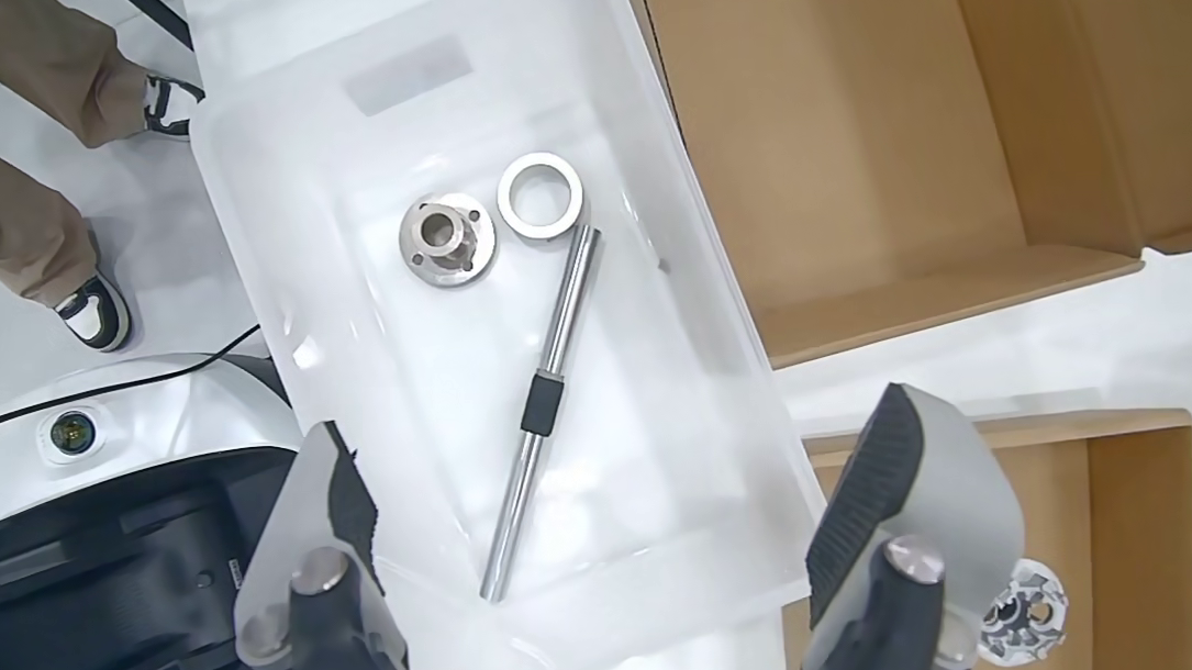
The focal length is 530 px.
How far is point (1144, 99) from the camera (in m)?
0.23
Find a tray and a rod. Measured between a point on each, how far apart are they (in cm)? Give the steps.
Tray: pixel (711, 259), depth ≈ 23.4 cm
Rod: pixel (549, 358), depth ≈ 30.9 cm
Offset in the image plane ≈ 9.5 cm
Depth offset = 30.9 - 23.4 = 7.5 cm
Total distance = sqrt(offset in the image plane^2 + depth offset^2) = sqrt(9.5^2 + 7.5^2) = 12.1 cm
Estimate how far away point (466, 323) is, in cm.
31.1
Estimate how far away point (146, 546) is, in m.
0.59
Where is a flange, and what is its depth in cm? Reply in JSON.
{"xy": [450, 237], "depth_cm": 30.4}
